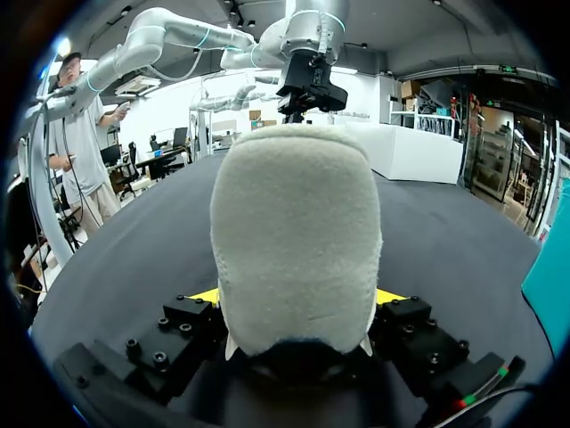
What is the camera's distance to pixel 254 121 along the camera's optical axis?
3811 millimetres

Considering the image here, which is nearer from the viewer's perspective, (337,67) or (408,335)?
(408,335)

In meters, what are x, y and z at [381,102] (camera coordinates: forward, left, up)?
(3.819, -2.159, 3.017)

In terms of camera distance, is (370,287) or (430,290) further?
(430,290)

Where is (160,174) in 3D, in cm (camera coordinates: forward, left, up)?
(306.6, 288.3, 94.5)

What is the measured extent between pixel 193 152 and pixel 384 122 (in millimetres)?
4420

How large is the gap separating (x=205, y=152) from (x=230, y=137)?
7.212 feet

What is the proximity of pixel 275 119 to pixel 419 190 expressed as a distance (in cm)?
426.7

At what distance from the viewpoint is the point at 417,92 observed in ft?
9.82

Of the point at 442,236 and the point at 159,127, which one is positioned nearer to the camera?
the point at 442,236

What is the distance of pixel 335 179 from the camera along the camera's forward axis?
0.190 feet

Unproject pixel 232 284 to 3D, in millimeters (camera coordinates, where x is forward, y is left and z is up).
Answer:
(60, 23, -23)

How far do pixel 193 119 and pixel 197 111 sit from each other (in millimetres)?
130

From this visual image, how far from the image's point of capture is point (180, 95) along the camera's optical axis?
11.138 ft

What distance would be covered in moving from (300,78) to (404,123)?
5.03 metres

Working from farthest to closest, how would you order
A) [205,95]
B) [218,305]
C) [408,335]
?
[205,95] > [218,305] > [408,335]

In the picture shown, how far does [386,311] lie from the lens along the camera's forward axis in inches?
2.83

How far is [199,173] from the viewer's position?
0.51 metres

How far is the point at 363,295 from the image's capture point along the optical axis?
2.41 inches

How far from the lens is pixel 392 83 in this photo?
11.743 ft

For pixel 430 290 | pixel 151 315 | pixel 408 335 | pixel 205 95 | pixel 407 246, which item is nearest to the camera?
pixel 408 335

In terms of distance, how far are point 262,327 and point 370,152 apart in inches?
22.37

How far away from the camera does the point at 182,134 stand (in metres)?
1.75
